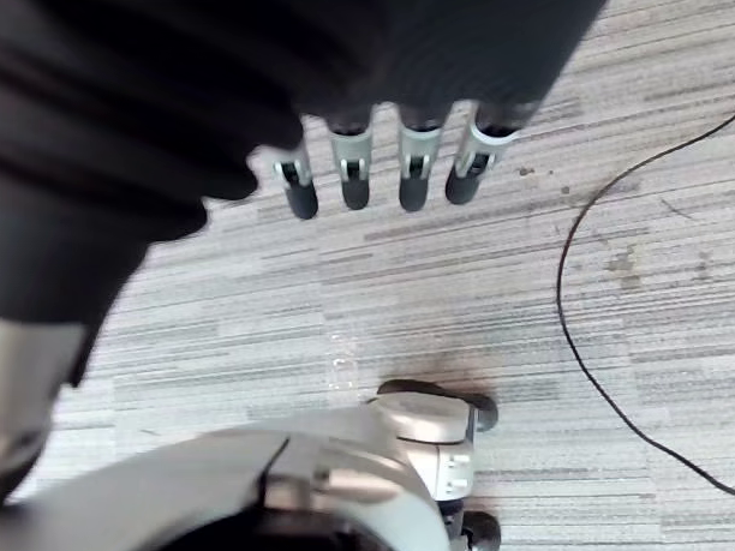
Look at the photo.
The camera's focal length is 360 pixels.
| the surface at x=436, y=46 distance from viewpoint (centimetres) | 6 |
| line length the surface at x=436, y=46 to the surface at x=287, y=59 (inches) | 1 |
